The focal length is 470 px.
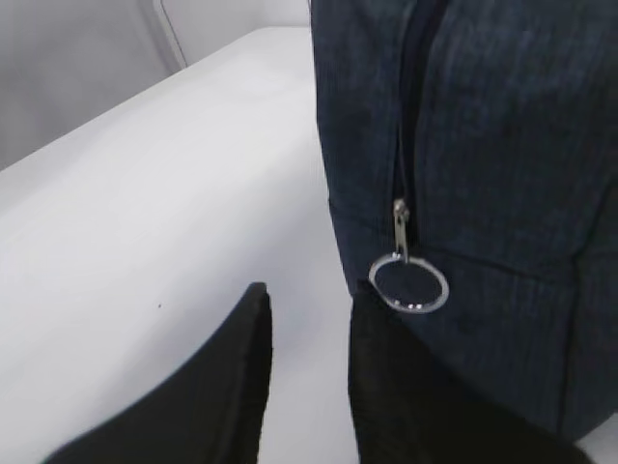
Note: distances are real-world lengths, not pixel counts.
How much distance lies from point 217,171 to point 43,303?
17.7cm

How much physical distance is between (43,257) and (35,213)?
0.305 feet

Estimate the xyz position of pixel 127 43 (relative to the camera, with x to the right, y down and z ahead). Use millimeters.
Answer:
(-361, -338, 942)

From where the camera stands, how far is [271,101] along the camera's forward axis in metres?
0.539

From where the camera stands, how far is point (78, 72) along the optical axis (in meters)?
0.906

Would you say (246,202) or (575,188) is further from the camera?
(246,202)

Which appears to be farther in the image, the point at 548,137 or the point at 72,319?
the point at 72,319

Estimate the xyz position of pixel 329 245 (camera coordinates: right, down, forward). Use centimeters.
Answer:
(1.3, 2.1, 32.4)

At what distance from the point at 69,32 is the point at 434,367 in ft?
3.224

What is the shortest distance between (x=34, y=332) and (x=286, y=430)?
21.1 centimetres

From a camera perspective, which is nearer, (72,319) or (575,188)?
(575,188)

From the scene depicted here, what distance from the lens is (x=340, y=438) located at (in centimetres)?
22.1

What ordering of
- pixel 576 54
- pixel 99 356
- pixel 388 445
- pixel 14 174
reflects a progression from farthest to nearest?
pixel 14 174 > pixel 99 356 > pixel 576 54 > pixel 388 445

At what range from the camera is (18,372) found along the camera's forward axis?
309 mm

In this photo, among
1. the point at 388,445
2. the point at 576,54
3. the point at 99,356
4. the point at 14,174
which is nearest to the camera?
the point at 388,445

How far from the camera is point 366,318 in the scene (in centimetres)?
9.9

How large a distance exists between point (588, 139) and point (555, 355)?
3.16 inches

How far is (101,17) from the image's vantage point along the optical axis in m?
0.897

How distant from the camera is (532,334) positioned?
15.5cm

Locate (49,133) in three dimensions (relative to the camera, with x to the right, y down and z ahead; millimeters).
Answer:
(-501, -154, 915)

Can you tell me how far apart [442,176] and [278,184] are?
0.274m

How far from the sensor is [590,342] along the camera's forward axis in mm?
147

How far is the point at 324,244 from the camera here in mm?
326
